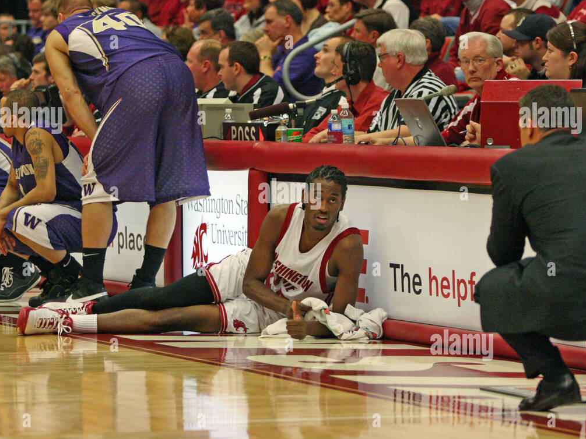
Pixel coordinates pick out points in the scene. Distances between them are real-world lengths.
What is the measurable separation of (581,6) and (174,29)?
4.86 m

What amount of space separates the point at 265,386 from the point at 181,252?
5.50m

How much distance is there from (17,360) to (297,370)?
136 cm

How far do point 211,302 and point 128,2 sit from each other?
1281cm

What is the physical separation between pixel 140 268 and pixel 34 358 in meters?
3.68

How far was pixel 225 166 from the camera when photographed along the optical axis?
1415 cm

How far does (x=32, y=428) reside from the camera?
25.7 feet

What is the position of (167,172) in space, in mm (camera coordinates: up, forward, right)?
(263, 13179, -693)

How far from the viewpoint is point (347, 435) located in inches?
300

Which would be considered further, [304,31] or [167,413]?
[304,31]

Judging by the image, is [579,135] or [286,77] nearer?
[579,135]

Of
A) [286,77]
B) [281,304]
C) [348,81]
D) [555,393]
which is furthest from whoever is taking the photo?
[286,77]

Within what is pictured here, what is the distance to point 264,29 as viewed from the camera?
21.6m

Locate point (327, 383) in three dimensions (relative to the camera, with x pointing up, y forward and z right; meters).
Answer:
(-0.66, 9.54, 0.14)

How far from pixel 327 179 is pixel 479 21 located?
19.9 feet

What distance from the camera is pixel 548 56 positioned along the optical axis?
12.3 meters

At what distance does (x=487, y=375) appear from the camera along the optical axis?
10.1 meters

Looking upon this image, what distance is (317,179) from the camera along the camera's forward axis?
39.2 feet

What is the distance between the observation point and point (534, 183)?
324 inches

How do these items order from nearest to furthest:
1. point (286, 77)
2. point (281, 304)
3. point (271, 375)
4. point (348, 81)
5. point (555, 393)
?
point (555, 393) < point (271, 375) < point (281, 304) < point (348, 81) < point (286, 77)

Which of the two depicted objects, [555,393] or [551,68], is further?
[551,68]

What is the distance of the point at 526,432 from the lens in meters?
7.73

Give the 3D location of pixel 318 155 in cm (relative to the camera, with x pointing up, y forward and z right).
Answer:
(35, 1284, 14)
